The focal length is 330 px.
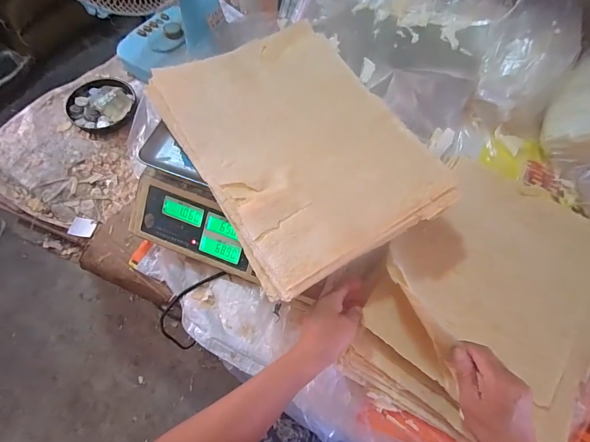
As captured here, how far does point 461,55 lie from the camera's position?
0.655m

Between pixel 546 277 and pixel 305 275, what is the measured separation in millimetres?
398

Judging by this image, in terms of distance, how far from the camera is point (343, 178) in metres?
0.456

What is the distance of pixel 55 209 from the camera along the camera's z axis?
0.608 metres

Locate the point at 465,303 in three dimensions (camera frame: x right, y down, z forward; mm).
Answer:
(248, 120, 481)

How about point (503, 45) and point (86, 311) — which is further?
point (86, 311)

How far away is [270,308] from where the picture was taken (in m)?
0.472

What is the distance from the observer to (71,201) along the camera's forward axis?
61.1 cm

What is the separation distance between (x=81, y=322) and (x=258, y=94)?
0.847 metres

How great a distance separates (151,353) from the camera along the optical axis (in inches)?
35.77

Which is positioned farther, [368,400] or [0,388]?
[0,388]

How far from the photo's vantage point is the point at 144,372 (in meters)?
0.889

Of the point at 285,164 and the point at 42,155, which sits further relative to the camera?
the point at 42,155

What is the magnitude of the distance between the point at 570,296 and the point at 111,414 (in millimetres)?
1011

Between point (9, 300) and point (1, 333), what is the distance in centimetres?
9.2

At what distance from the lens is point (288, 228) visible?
1.360 feet

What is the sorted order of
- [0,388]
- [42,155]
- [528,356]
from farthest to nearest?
[0,388]
[42,155]
[528,356]

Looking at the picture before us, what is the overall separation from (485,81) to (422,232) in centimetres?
33.7

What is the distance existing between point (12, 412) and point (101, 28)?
1457 millimetres

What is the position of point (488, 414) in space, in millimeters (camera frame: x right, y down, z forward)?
(196, 195, 331)

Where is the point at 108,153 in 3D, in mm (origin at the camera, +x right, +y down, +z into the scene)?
(-366, -133, 661)

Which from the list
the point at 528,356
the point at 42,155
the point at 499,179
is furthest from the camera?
the point at 42,155

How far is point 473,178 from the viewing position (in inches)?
23.06
